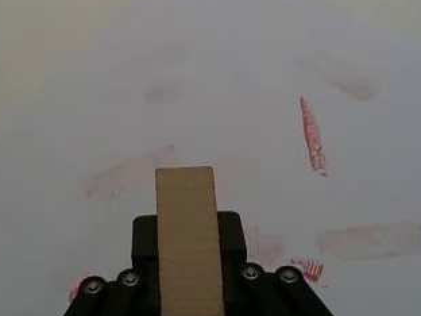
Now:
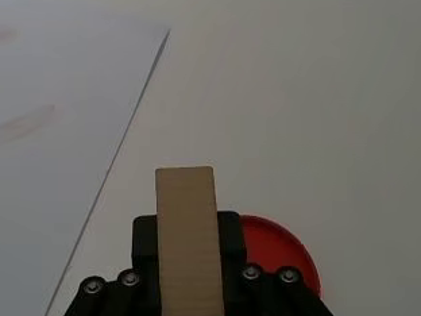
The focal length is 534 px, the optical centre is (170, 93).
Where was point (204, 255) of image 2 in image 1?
moved
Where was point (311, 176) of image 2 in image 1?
out of view
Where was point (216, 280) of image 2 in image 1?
moved
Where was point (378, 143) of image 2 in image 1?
out of view
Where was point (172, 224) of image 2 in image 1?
moved
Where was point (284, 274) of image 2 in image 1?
on the gripper
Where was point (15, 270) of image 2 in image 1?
out of view
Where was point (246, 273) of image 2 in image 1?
on the gripper
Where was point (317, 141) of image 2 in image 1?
out of view
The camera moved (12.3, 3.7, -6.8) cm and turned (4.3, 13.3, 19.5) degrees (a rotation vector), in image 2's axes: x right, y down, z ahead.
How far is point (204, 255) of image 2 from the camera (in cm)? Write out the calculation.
Same point in image 1: it moved, so can't triangulate
Depth ~ 15.5 cm
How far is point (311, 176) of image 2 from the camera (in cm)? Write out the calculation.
Same point in image 1: out of view, so can't triangulate
Depth ~ 27.0 cm
